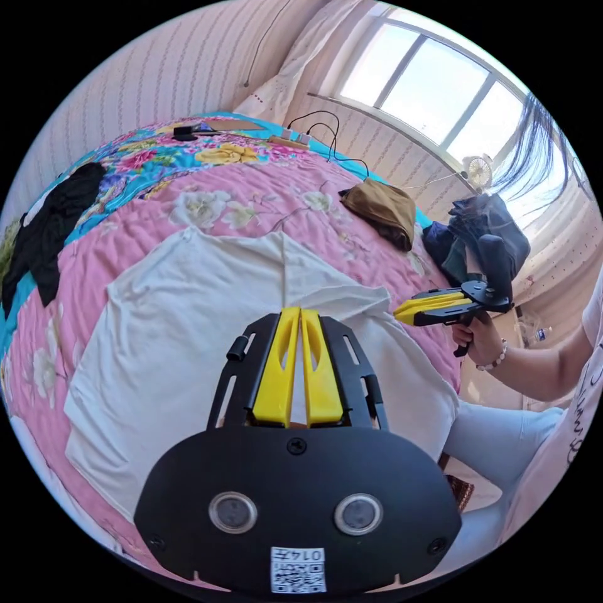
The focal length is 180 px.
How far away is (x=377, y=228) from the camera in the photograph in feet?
1.580

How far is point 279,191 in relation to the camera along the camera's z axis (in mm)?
402

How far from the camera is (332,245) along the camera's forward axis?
0.373m

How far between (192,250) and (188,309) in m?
0.105

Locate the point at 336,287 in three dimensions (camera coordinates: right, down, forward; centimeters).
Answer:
(6.0, -3.6, 30.7)

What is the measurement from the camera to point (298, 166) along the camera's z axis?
21.58 inches

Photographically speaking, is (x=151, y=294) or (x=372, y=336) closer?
(x=151, y=294)

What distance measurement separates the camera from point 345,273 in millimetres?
345

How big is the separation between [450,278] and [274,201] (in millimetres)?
632

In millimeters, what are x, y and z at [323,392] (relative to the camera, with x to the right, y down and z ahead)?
(9, 35, 69)

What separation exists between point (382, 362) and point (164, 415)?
33.5 cm

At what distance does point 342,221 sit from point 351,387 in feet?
1.508

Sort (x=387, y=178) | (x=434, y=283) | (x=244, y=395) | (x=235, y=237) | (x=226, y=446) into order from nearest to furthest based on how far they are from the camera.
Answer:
(x=226, y=446), (x=244, y=395), (x=235, y=237), (x=434, y=283), (x=387, y=178)

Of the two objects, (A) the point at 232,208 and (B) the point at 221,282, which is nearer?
(B) the point at 221,282

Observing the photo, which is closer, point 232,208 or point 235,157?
point 232,208

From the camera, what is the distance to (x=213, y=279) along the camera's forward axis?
25.3cm

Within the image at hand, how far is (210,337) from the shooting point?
222mm

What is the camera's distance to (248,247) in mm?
294

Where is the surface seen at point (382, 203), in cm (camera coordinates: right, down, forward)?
(24.8, -33.0, 46.7)

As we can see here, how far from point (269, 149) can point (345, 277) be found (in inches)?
28.25

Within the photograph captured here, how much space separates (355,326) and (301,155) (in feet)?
2.664

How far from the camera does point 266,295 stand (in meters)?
0.272

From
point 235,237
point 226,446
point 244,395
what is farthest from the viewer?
point 235,237
